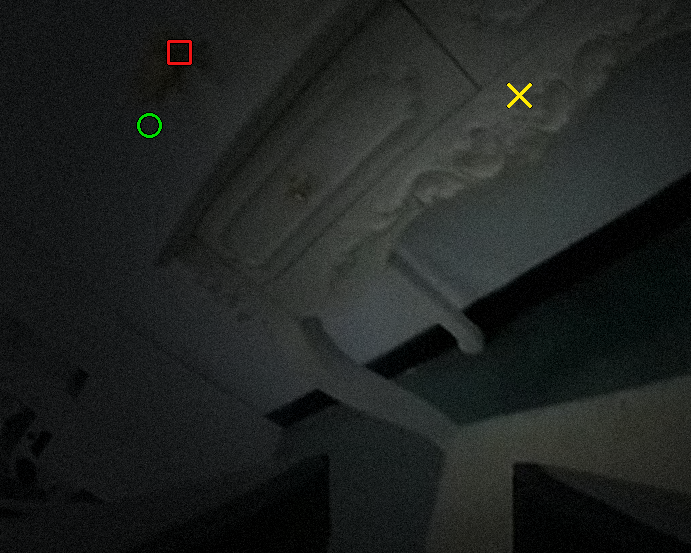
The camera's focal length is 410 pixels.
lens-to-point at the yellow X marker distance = 35 centimeters.
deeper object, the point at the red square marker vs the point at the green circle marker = The point at the green circle marker.
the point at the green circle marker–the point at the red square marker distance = 25 centimeters.
